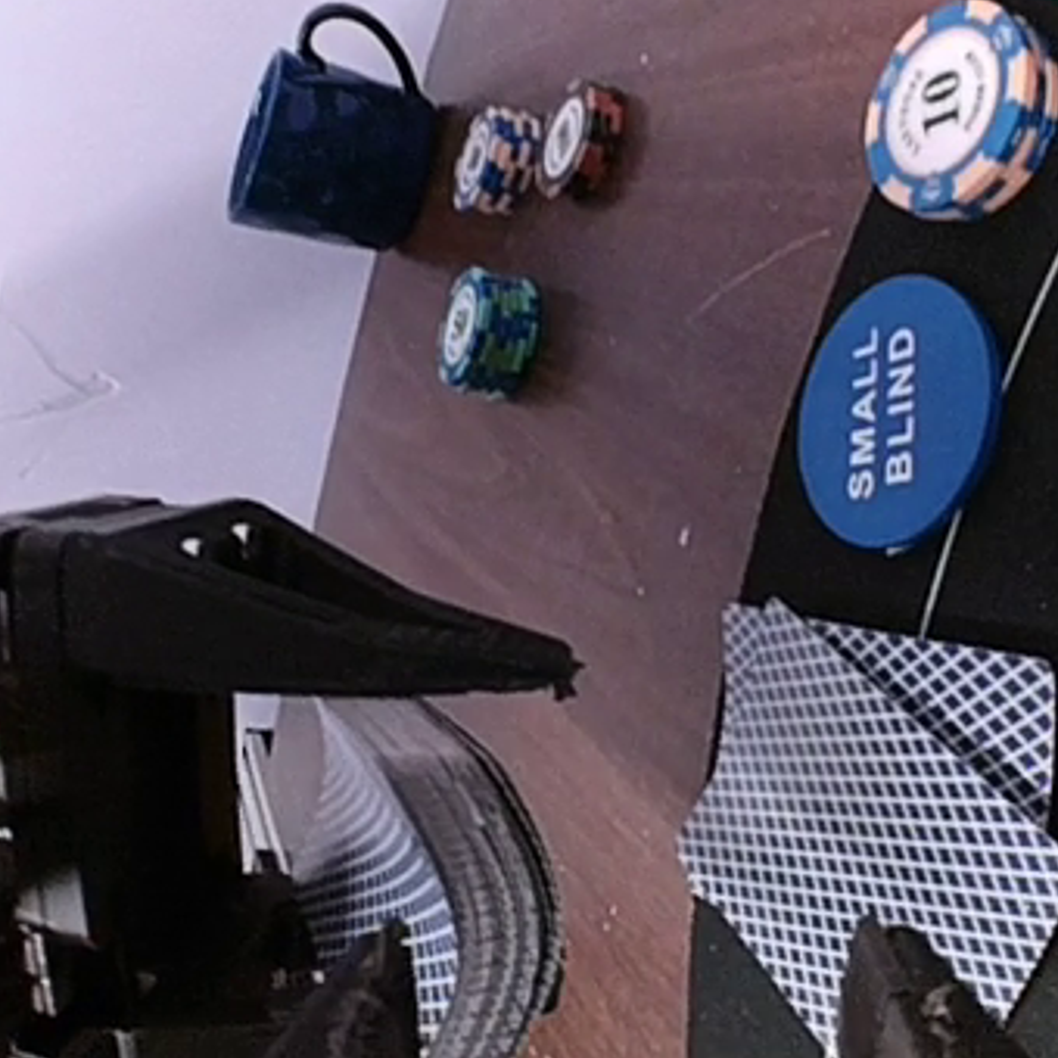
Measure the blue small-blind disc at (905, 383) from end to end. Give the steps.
True size ≈ 4.9 cm
Edge pixels: (864, 550), (932, 278)
Size in pixels = sqrt((932 - 864)^2 + (550 - 278)^2) = 280 px
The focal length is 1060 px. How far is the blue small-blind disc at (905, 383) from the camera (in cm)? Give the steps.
Depth = focal length * true size / size in pixels = 1060 * 4.9 / 280 = 18.6 cm
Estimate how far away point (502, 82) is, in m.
0.431
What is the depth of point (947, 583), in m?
0.167
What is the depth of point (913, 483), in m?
0.172
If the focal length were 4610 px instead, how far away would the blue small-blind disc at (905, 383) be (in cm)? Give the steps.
Depth = focal length * true size / size in pixels = 4610 * 4.9 / 280 = 80.7 cm
